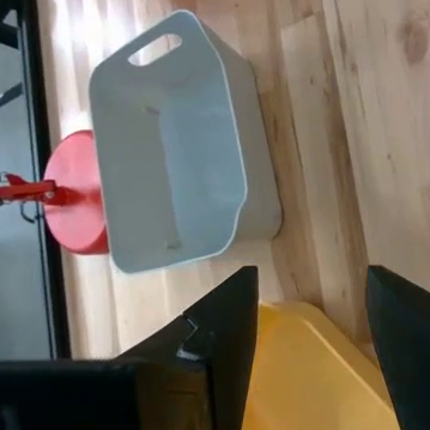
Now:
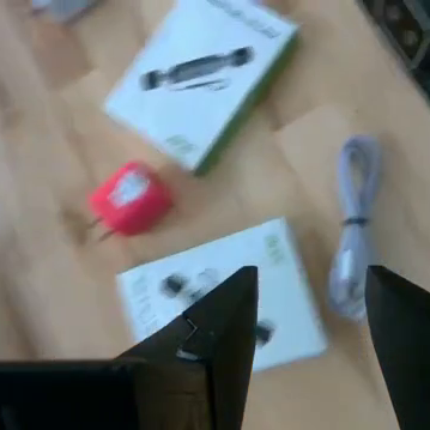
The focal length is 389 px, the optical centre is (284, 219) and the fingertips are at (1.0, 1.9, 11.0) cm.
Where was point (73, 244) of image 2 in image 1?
[407, 59]
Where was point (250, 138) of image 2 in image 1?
out of view
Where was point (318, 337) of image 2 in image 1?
out of view
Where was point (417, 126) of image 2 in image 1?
out of view
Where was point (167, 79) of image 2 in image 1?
out of view
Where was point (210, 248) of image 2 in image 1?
out of view
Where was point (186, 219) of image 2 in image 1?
out of view
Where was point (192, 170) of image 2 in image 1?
out of view
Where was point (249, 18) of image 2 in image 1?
out of view
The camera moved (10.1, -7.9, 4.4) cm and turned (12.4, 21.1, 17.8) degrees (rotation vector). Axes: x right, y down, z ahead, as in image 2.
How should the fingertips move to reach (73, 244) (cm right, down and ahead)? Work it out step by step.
Match in image 1: (407, 59)
Lens distortion: small
With the camera's turn undone = (407, 59) rotated by (-12.4, -21.1, -17.8) degrees = (221, 147)
Disparity in x = 221 - 73 = 148 px
Pixels from centre = 221 - 284 = -63 px
Depth = (focal length * move right - pixels from centre * move ahead) / disparity = (389 * 10.1 - (-63) * 4.4) / 148 = (3928.9 - (-277.2)) / 148 = 4206.1 / 148 = 28.4 cm
Right of the camera = (x - centre x) * depth / focal length = (73 - 284) * 28.4 / 389 = -15.4 cm
Down from the camera = (y - centre y) * depth / focal length = (244 - 219) * 28.4 / 389 = 1.8 cm
Offset = (right, down, depth) - fingertips = (-15.4, 1.8, 28.4) - (1.0, 1.9, 11.0) = (-16.4, -0.1, 17.4) cm
Would closing now pinch that exact spot? no
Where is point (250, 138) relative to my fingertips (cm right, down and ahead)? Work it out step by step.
Match in image 1: out of view, so can't triangulate
Estimated depth ~ 26.8 cm
Right of the camera = (x - centre x) * depth / focal length = (250 - 284) * 26.8 / 389 = -2.3 cm
Down from the camera = (y - centre y) * depth / focal length = (138 - 219) * 26.8 / 389 = -5.6 cm
Offset = (right, down, depth) - fingertips = (-2.3, -5.6, 26.8) - (1.0, 1.9, 11.0) = (-3.3, -7.5, 15.8) cm
Would closing now pinch that exact spot? no
